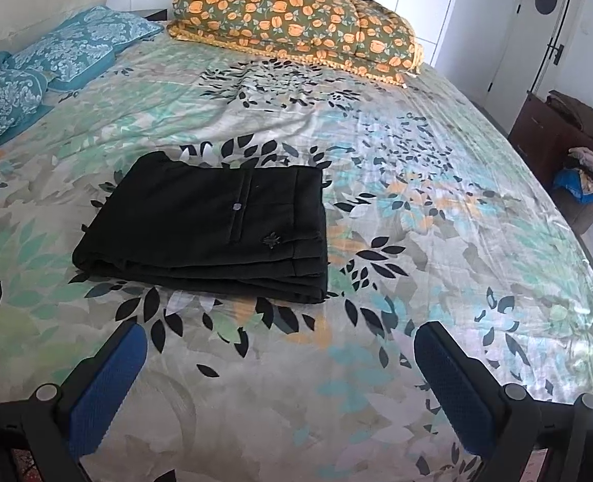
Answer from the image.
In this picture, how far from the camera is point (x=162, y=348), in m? 0.289 m.
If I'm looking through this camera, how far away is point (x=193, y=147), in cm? 54.8 cm.
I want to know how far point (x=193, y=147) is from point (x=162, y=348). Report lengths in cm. 38.9 cm.
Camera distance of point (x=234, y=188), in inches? 16.4 in.
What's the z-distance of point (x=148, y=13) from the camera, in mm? 1417 mm.
